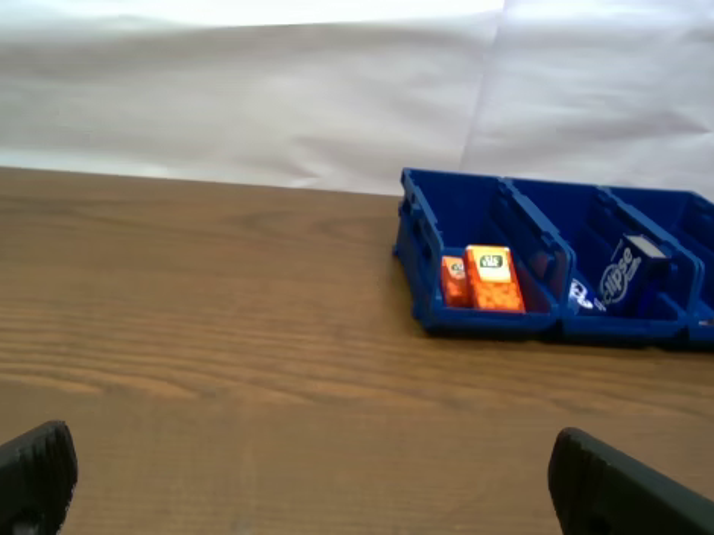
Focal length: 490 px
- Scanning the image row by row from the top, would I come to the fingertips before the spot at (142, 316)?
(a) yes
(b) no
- b
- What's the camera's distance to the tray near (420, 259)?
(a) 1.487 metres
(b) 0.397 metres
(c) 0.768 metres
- b
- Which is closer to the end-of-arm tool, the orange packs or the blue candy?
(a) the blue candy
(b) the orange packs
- b
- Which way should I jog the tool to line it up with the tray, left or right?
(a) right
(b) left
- a
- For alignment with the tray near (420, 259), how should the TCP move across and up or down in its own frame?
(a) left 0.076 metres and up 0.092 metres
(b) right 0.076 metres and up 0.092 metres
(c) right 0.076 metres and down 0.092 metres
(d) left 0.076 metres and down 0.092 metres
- c
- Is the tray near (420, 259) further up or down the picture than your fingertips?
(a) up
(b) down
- a
